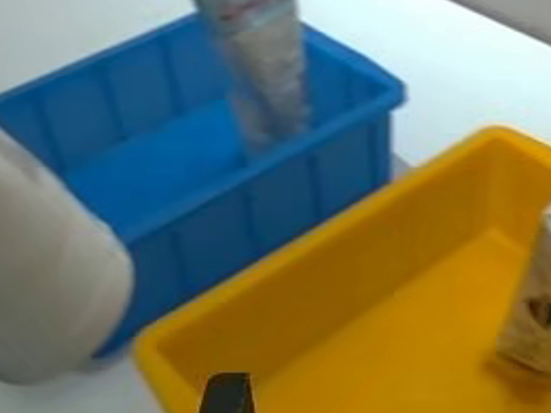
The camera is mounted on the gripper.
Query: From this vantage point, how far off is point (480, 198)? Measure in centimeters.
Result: Roughly 46.1 cm from the viewpoint.
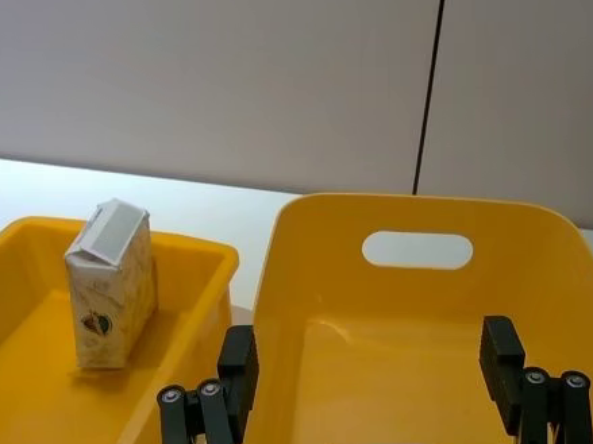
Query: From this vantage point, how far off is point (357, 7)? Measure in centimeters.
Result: Roughly 41.7 cm from the viewpoint.
